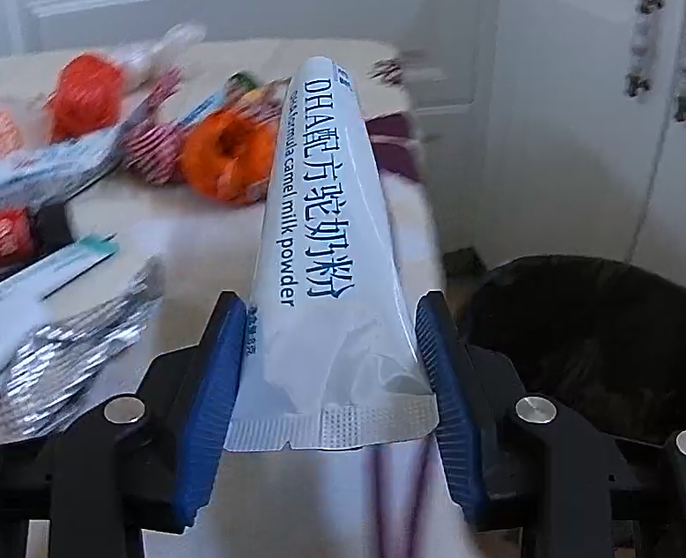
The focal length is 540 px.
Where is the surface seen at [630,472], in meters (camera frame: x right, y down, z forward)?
(0.044, 0.032, 0.073)

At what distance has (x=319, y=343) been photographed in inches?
4.36

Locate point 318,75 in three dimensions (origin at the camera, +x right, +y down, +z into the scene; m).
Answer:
(-0.008, -0.065, 0.167)

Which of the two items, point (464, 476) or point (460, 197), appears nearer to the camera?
point (464, 476)

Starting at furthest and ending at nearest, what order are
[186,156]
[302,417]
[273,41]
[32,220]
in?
[273,41] → [186,156] → [32,220] → [302,417]

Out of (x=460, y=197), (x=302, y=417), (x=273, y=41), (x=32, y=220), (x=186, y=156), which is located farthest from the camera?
(x=460, y=197)

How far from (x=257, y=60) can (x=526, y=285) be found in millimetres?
314

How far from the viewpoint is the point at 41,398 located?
143 millimetres

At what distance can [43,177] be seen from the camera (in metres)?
0.228

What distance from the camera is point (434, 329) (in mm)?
107

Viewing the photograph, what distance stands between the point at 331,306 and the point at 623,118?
0.570 metres

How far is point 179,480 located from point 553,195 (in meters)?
0.751

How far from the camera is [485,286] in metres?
0.461

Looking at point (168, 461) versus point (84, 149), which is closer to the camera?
point (168, 461)

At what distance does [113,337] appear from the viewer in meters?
0.164

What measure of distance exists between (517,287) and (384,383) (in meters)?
0.407

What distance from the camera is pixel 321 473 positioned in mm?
140

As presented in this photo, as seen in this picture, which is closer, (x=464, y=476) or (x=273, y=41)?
(x=464, y=476)

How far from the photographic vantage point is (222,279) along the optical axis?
0.666ft

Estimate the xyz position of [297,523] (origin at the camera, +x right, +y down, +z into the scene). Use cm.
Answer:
(-1.1, 6.3, 12.8)

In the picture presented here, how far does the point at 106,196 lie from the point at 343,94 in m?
0.150

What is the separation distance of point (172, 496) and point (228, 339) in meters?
0.041

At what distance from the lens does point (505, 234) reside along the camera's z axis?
35.61 inches
